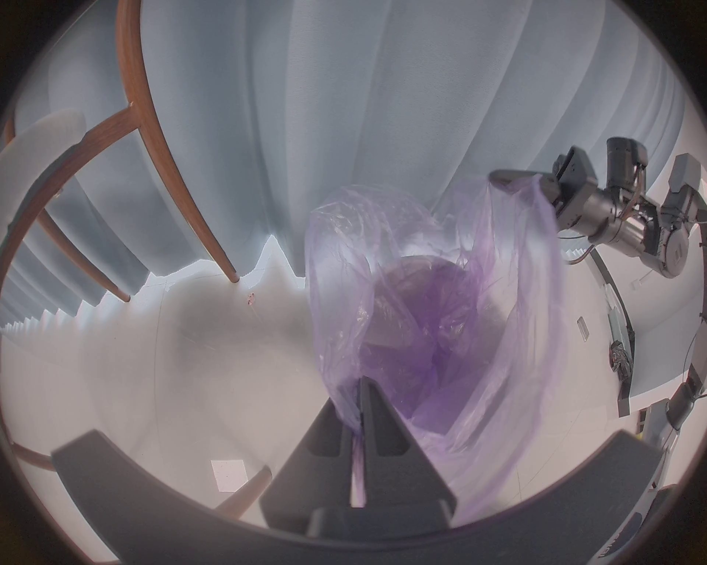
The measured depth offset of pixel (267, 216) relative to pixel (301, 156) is two hundred twenty-three millimetres.
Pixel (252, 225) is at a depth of three hundred sixty-four millimetres.
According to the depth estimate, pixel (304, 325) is four hundred twelve millimetres from the camera.
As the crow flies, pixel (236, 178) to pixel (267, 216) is one hundred sixty-four millimetres.
